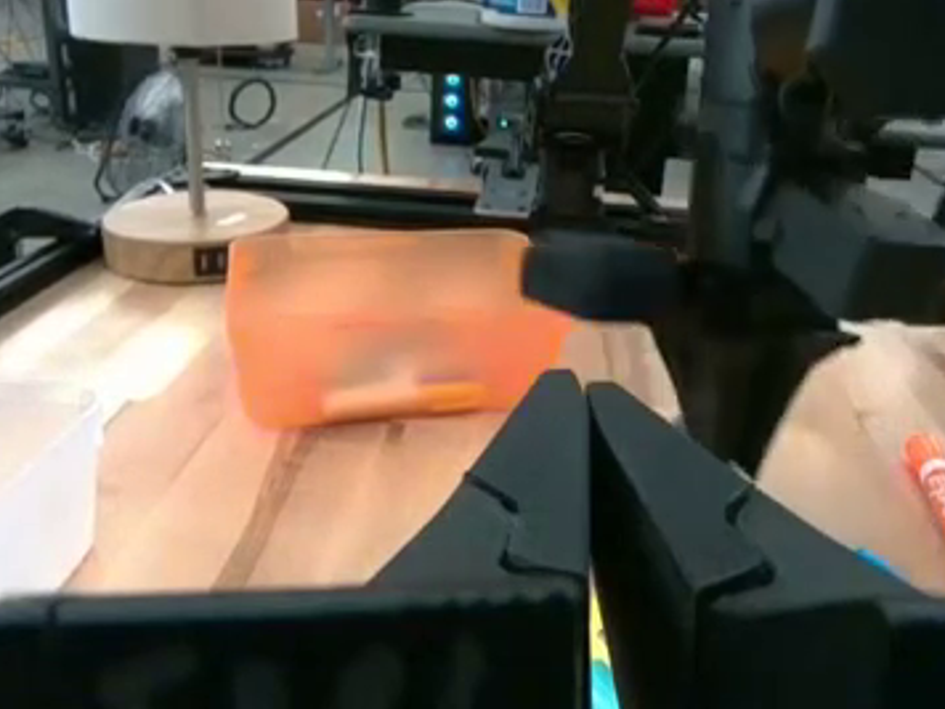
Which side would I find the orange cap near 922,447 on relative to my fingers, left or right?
right

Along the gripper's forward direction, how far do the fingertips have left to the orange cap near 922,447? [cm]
24.6 centimetres

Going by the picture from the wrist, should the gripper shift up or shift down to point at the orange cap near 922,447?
down

